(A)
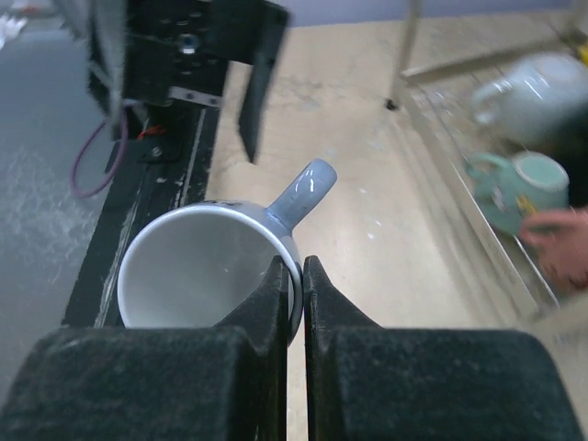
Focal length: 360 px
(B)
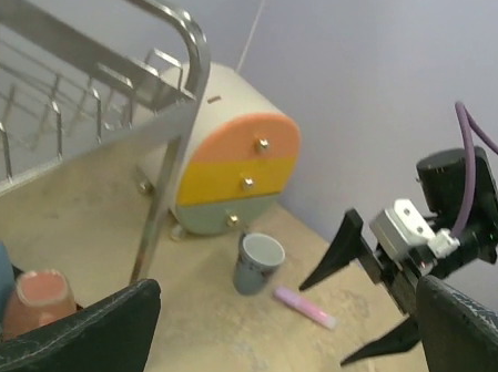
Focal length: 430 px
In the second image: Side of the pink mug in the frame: left.
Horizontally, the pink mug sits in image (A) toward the right.
